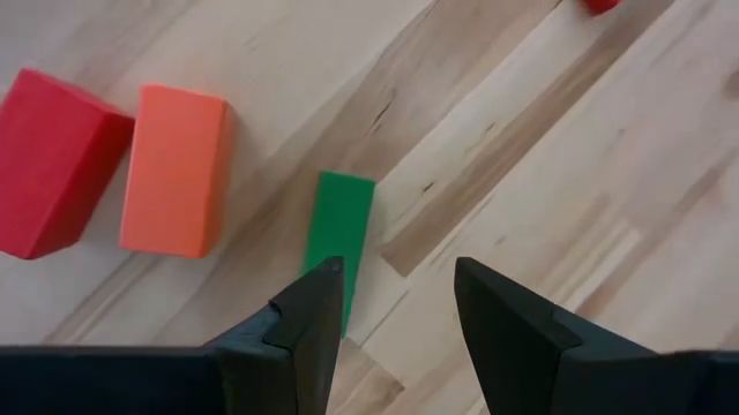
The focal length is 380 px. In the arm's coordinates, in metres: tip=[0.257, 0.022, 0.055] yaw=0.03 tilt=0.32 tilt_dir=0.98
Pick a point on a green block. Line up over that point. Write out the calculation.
Green block: at (344, 191)
Spot straight below the gripper: (367, 238)
Error right in the image ~ -0.011 m
Error up in the image ~ 0.022 m
Image right, in the arm's axes = (cos(yaw), sin(yaw)) = (cos(0.03), sin(0.03)) = (1.000, 0.030)
Image up, in the arm's axes = (-sin(yaw), cos(yaw)) = (-0.030, 1.000)
Move = error right * image right + error up * image up = -0.011 * (1.000, 0.030) + 0.022 * (-0.030, 1.000) = (-0.012, 0.022) m
New position = tip + move = (0.257, 0.022) + (-0.012, 0.022) = (0.245, 0.044) m
Length of the move = sqrt((-0.012)**2 + 0.022**2) = 0.025 m
Lined up before moving (within 0.02 m)? 0.025 >= 0.02, so no
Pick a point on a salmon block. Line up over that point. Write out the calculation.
Salmon block: at (183, 134)
Spot straight below the gripper: (367, 238)
Error right in the image ~ -0.071 m
Error up in the image ~ 0.044 m
Image right, in the arm's axes = (cos(yaw), sin(yaw)) = (cos(0.03), sin(0.03)) = (1.000, 0.030)
Image up, in the arm's axes = (-sin(yaw), cos(yaw)) = (-0.030, 1.000)
Move = error right * image right + error up * image up = -0.071 * (1.000, 0.030) + 0.044 * (-0.030, 1.000) = (-0.072, 0.042) m
New position = tip + move = (0.257, 0.022) + (-0.072, 0.042) = (0.185, 0.064) m
Length of the move = sqrt((-0.072)**2 + 0.042**2) = 0.083 m
Lined up before moving (within 0.02 m)? 0.083 >= 0.02, so no
